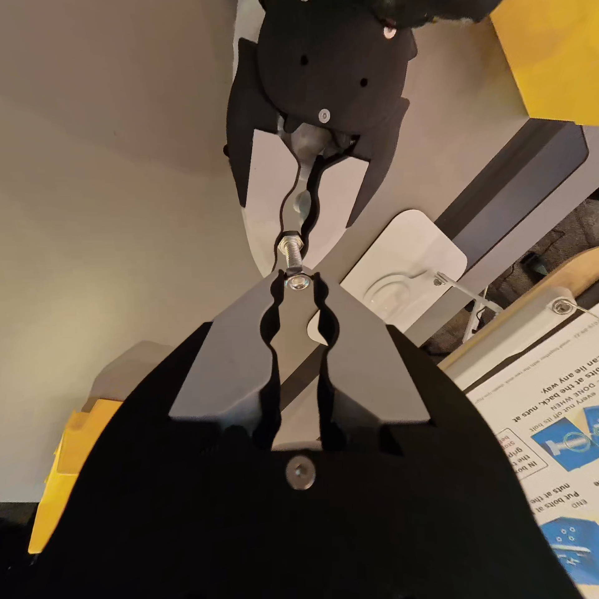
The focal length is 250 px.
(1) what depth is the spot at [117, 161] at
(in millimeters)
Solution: 217 millimeters.
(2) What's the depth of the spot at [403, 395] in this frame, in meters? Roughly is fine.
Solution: 0.07 meters.
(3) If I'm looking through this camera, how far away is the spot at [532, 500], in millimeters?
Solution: 213 millimeters.
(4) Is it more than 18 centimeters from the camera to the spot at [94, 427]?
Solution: Yes.
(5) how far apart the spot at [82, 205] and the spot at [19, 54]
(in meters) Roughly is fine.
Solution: 0.10 meters.
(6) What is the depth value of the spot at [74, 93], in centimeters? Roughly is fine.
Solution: 19 centimeters.
